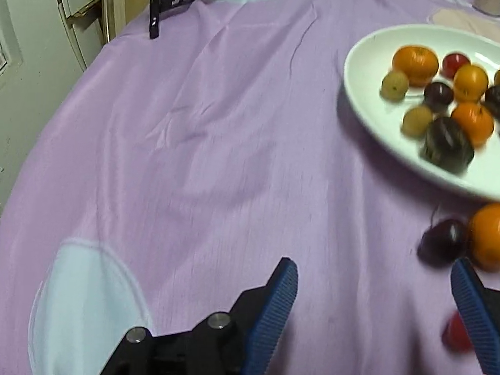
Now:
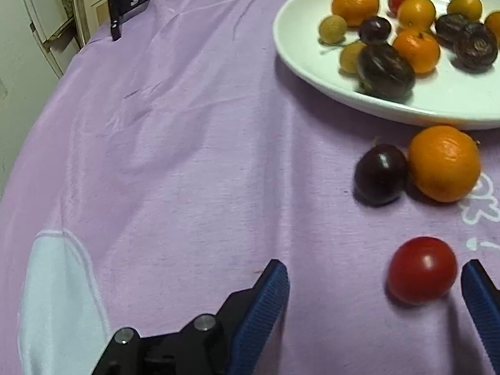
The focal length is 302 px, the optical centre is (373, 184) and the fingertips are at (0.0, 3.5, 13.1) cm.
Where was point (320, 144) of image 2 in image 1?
[386, 203]
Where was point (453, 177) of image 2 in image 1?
out of view
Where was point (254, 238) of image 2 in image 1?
[328, 286]
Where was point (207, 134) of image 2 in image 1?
[272, 176]
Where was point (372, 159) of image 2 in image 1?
[442, 231]
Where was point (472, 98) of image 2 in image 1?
out of view
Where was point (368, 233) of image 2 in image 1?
[430, 291]
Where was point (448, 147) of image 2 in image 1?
out of view
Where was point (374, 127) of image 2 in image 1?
[434, 194]
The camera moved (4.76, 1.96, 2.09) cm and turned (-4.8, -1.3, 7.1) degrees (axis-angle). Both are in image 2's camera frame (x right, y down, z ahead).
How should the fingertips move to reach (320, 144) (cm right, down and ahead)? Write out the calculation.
Same point in image 1: (386, 203)
Lens distortion: small
Without the rotation = (386, 203) rotated by (4.8, 1.3, -7.1) degrees = (394, 176)
Parallax in x = 394 − 320 = 74 px
Pixels from centre = 394 − 373 = 21 px
Depth = (focal length × move right − pixels from centre × move ahead) ÷ parallax = (302 × 4.76 − 21 × 2.09) ÷ 74 = (1437.52 − 43.89) ÷ 74 = 1393.63 ÷ 74 = 18.8 cm
Right of the camera = (x − centre x) × depth ÷ focal length = (320 − 373) × 18.8 ÷ 302 = -3.3 cm
Down from the camera = (y − centre y) × depth ÷ focal length = (144 − 184) × 18.8 ÷ 302 = -2.5 cm
Offset = (right, down, depth) − fingertips = (-3.3, -2.5, 18.8) − (0.0, 3.5, 13.1) = (-3.3, -6.0, 5.7) cm
Is that point where the fingertips would close? no
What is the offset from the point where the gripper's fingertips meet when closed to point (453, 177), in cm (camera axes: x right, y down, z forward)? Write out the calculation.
Same point in image 1: out of view, so can't triangulate
Depth ≈ 14.5 cm
Right of the camera = (x − centre x) × depth ÷ focal length = (453 − 373) × 14.5 ÷ 302 = 3.8 cm
Down from the camera = (y − centre y) × depth ÷ focal length = (177 − 184) × 14.5 ÷ 302 = -0.3 cm
Offset = (right, down, depth) − fingertips = (3.8, -0.3, 14.5) − (0.0, 3.5, 13.1) = (3.8, -3.8, 1.4) cm
Is that point where the fingertips would close? no
